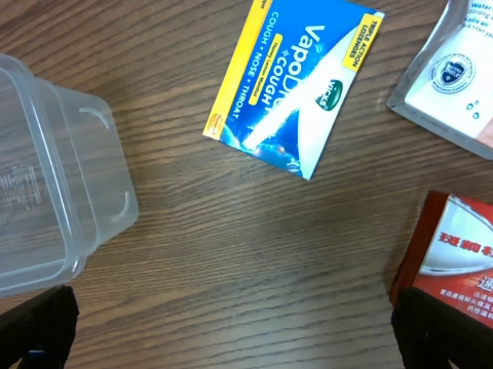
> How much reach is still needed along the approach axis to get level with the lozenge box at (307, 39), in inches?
Roughly 6.2 inches.
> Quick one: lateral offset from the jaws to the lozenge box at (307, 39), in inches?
1.9 inches to the right.
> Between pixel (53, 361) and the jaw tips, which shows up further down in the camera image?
Pixel (53, 361).
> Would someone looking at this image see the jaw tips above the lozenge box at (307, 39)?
No.
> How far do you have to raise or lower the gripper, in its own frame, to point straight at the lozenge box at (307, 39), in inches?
2.6 inches up.
